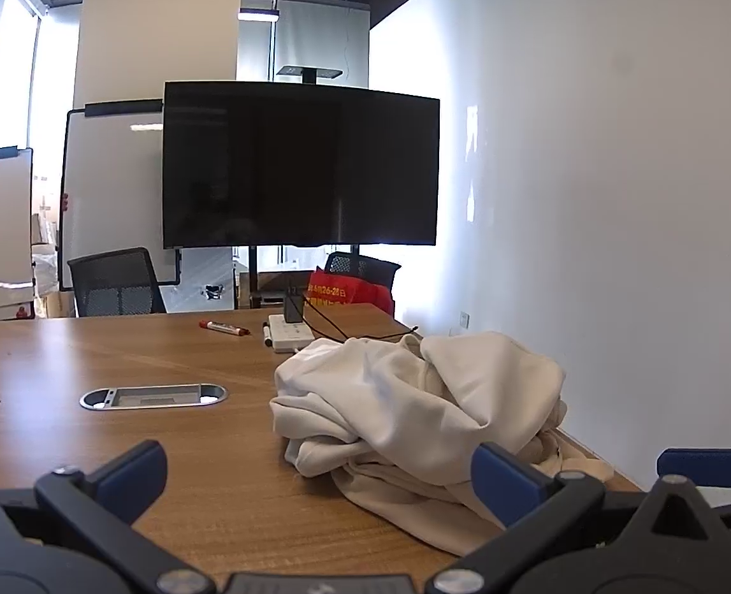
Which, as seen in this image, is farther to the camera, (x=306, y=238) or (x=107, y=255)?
(x=306, y=238)

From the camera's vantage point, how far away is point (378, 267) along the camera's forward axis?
131.2 centimetres

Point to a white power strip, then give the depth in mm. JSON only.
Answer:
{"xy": [290, 336], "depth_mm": 841}

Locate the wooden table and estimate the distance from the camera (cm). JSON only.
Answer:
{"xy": [67, 374], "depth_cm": 65.4}

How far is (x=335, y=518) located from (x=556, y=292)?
1.478 metres

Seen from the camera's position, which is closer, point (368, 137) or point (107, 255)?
point (107, 255)

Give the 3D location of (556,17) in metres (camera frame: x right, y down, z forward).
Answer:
(0.750, -1.078, 1.484)

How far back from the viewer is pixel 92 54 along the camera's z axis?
1.509m

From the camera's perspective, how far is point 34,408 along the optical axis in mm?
523

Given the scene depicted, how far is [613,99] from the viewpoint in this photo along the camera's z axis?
131.4 cm

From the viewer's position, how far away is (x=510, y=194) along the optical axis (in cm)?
187.5

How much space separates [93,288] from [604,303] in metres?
1.694

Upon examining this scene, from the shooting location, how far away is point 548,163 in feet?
5.421

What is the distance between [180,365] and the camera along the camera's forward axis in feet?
2.389

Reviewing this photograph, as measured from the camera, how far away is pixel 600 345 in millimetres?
1451

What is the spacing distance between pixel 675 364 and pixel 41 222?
2698 millimetres

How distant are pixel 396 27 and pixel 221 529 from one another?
307.5 centimetres

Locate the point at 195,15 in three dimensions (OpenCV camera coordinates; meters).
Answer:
(-0.662, -1.177, 1.612)

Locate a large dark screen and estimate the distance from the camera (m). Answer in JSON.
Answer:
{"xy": [301, 164], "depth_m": 1.680}

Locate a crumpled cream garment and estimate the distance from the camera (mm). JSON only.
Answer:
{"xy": [424, 412], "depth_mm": 365}

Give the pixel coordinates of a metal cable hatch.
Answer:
(154,396)

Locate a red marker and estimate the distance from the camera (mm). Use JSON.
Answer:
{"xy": [224, 327], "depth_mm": 925}
